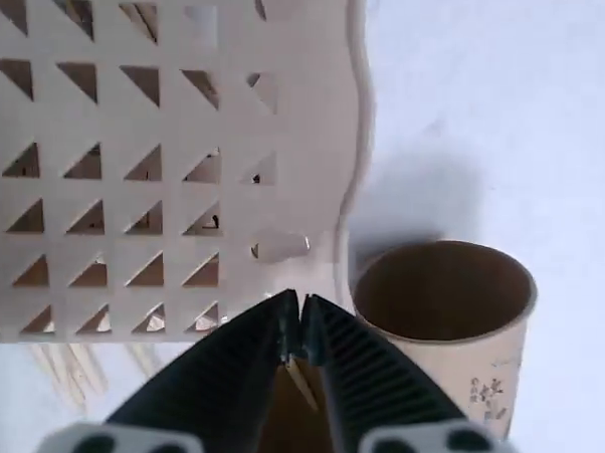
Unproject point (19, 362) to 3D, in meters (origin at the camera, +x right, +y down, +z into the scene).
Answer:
(-0.134, 0.065, 0.219)

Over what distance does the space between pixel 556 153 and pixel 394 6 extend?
0.347ft

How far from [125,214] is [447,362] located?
0.400 feet

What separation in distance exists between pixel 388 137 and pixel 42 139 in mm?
137

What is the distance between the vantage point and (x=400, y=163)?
212 millimetres

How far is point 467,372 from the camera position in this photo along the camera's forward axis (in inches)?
6.36

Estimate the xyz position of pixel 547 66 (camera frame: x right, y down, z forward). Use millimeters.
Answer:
(113, -74, 208)

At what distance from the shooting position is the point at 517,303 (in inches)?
7.11

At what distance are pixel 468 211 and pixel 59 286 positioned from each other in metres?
0.179

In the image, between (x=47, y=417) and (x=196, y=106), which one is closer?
(x=196, y=106)

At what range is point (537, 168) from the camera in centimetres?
22.0

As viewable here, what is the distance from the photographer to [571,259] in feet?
0.771

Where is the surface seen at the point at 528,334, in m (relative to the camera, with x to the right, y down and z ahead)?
(0.124, 0.060, 0.246)

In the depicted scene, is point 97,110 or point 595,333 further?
point 595,333

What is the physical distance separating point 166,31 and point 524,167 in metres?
0.172

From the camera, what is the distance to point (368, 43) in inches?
7.76

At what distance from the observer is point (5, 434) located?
229mm

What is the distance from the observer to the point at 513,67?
0.206 m

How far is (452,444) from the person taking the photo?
7.3cm

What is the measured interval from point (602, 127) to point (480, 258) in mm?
92

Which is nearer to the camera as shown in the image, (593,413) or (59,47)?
(59,47)
